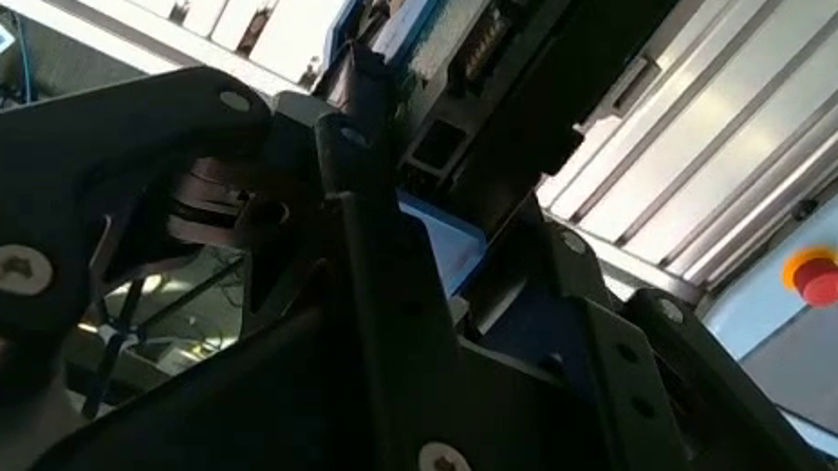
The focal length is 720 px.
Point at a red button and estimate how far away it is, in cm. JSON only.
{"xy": [822, 284], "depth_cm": 43.7}
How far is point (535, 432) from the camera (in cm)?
8.5
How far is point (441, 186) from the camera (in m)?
0.126
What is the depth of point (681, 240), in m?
0.491
